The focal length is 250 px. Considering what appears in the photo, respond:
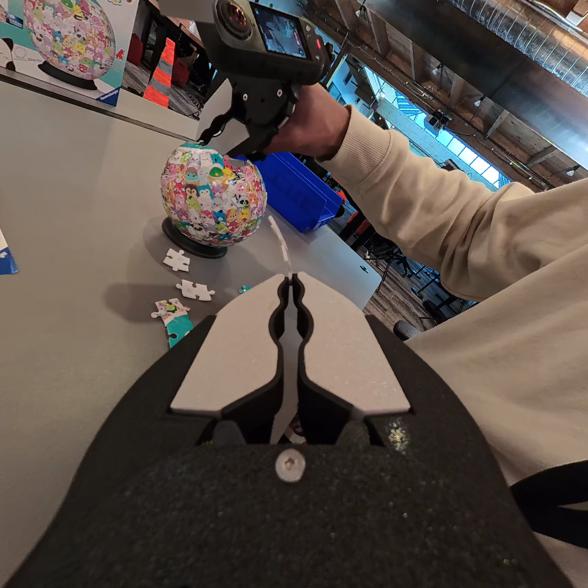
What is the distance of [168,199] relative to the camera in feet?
0.917

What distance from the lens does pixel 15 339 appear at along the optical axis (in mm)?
161

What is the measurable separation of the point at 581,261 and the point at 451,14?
4833 mm

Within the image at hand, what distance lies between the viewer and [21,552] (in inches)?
4.39

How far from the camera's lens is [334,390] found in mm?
68

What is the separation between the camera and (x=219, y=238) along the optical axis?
0.300 m

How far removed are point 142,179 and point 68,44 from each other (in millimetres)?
249

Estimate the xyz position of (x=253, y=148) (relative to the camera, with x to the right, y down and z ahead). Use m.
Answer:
(-0.046, -0.164, 0.279)

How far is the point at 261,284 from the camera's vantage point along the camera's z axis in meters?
0.114

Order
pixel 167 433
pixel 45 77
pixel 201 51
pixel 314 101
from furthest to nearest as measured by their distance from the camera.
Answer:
pixel 201 51 → pixel 45 77 → pixel 314 101 → pixel 167 433

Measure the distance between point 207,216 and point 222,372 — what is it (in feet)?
0.790

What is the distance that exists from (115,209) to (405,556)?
1.233 ft

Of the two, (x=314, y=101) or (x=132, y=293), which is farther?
(x=314, y=101)

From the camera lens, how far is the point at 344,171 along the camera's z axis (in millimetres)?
345

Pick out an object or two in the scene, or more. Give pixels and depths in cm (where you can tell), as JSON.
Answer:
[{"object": "puzzle box", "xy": [70, 47], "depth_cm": 39.1}, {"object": "puzzle ball", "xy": [213, 194], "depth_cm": 26.3}, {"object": "small teal scrap", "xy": [244, 289]}, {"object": "grey tabletop", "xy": [63, 190], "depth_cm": 26.9}]

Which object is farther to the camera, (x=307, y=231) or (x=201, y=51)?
(x=201, y=51)

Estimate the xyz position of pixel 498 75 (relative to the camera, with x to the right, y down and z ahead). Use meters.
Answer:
(2.565, -2.742, 3.096)

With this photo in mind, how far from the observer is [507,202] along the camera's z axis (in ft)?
1.096
